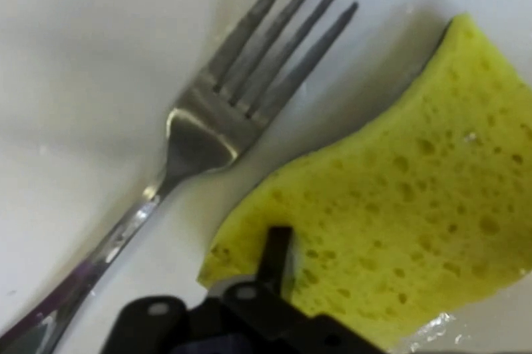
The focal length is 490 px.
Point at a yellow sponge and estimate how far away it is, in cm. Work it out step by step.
Location: (425, 207)
Edges: (332, 145), (466, 302)
Size in the image = √((466 − 332)² + (302 − 145)²) = 206 px
Actual size ≈ 6.9 cm
Depth = focal length × actual size ÷ size in the image = 490 × 6.9 ÷ 206 = 16.4 cm
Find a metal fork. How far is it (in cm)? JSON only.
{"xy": [227, 106], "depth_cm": 15.4}
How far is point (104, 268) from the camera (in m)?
0.17
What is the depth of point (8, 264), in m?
0.17
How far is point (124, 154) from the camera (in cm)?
16.0
